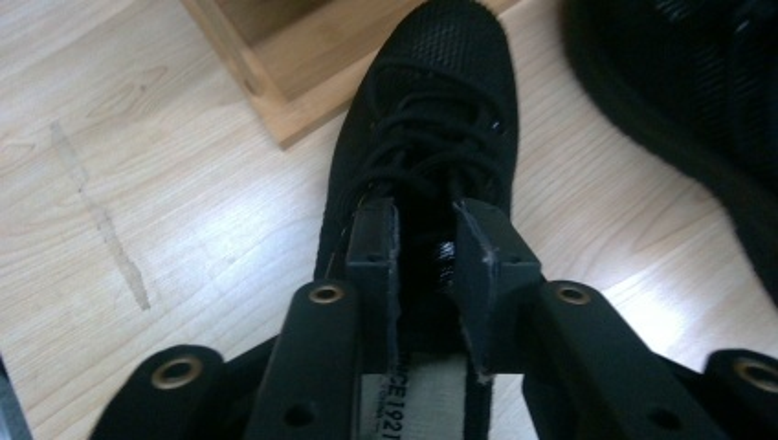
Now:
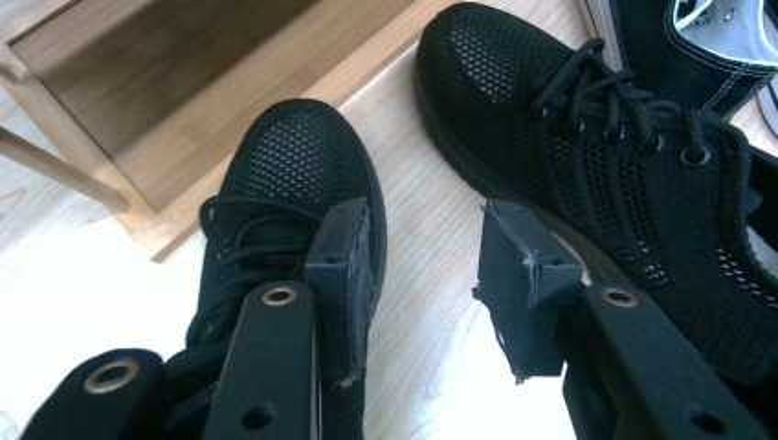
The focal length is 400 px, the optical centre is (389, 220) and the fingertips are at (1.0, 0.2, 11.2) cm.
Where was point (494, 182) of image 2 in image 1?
[645, 115]
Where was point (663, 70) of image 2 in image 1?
out of view
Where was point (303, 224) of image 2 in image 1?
[465, 102]
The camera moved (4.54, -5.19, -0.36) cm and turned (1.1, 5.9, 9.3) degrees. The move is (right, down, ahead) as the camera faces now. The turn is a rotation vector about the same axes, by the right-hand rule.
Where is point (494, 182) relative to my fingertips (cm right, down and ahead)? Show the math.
Same point in image 1: (645, 115)
Lens distortion: small
Corrected for the turn = (645, 115) rotated by (-1.1, -5.9, -9.3) degrees = (571, 94)
Shift in y = 94 - 182 = -88 px
Pixels from centre = 94 - 220 = -126 px
Depth = (focal length * move down - pixels from centre * move ahead) / shift = (400 * (-5.19) - (-126) * (-0.36)) / (-88) = (-2076 - 45.36) / (-88) = -2121.36 / (-88) = 24.1 cm
Right of the camera = (x - centre x) * depth / focal length = (494 - 389) * 24.1 / 400 = 6.3 cm
Down from the camera = (y - centre y) * depth / focal length = (182 - 220) * 24.1 / 400 = -2.3 cm
Offset = (right, down, depth) - fingertips = (6.3, -2.3, 24.1) - (1.0, 0.2, 11.2) = (5.3, -2.5, 12.9) cm
Between the fingers? no
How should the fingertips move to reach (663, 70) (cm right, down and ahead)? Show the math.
Same point in image 1: out of view, so can't triangulate
Depth by eye ~ 22.9 cm
Right of the camera ~ 15.9 cm
Down from the camera ~ -8.7 cm
Offset = (right, down, depth) - fingertips = (15.9, -8.7, 22.9) - (1.0, 0.2, 11.2) = (14.9, -8.9, 11.7) cm
Between the fingers? no
